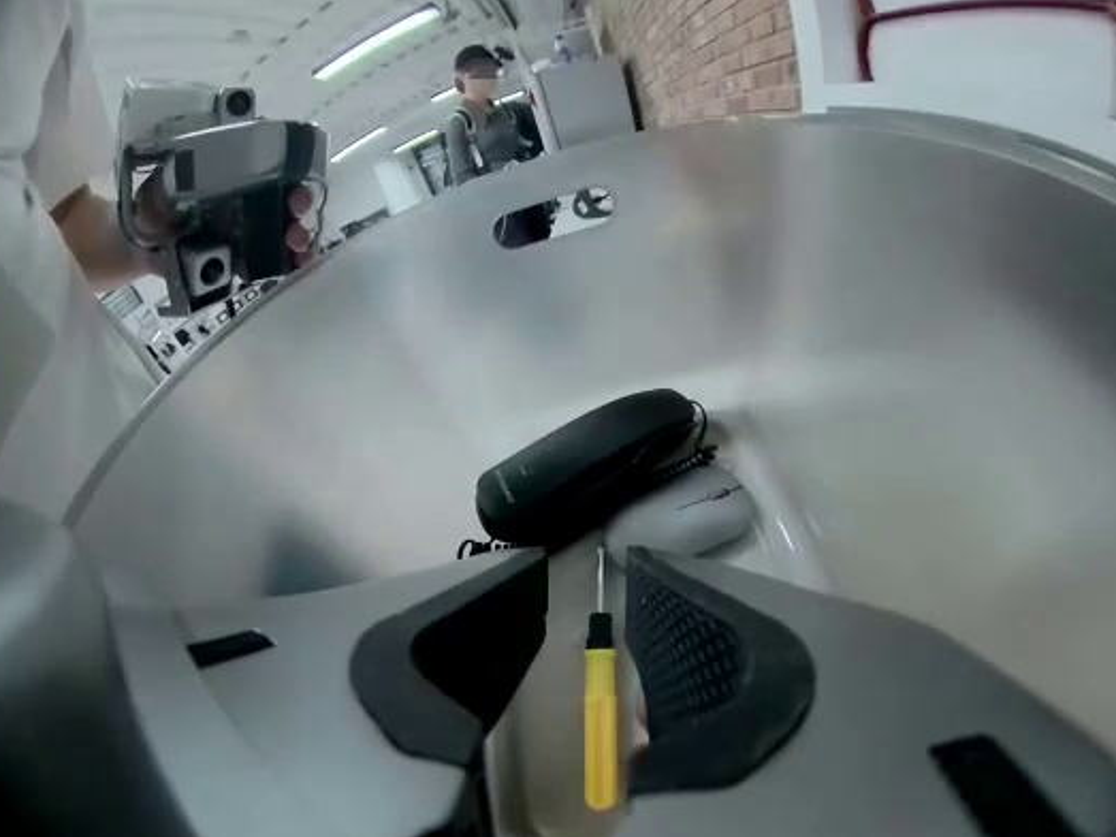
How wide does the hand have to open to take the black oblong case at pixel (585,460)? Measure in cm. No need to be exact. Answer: 8
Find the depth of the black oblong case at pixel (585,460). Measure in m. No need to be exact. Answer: 0.23
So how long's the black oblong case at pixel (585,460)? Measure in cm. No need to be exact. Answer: 19
